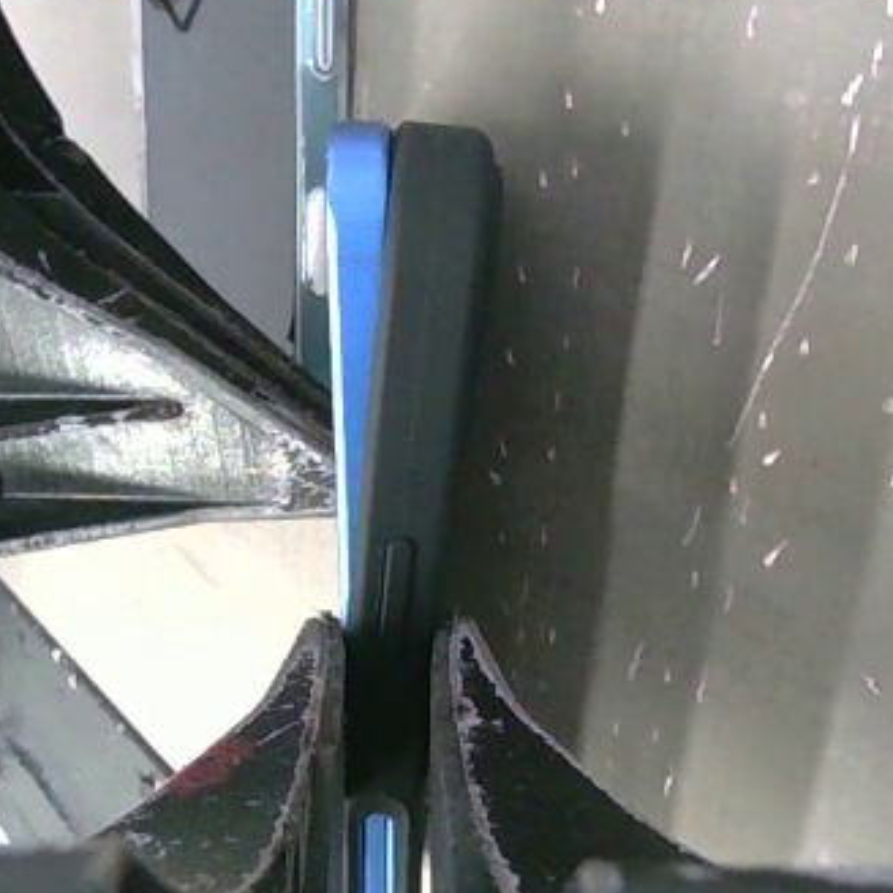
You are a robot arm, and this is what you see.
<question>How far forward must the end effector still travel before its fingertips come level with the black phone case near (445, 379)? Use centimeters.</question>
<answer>about 1.0 cm</answer>
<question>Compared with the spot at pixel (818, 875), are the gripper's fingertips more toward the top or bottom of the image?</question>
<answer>top</answer>
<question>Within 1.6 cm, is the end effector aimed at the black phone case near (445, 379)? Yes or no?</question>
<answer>no</answer>
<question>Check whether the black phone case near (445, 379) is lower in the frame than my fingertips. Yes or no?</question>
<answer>no</answer>
